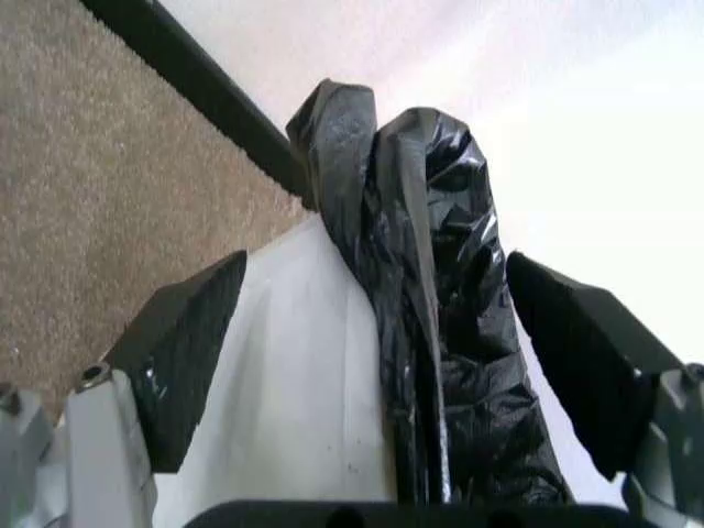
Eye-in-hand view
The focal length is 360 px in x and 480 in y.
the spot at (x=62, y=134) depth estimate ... 28.2 centimeters
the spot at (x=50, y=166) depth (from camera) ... 27.2 centimeters
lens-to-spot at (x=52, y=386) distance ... 25.1 centimeters
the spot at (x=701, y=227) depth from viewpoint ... 50.6 centimeters
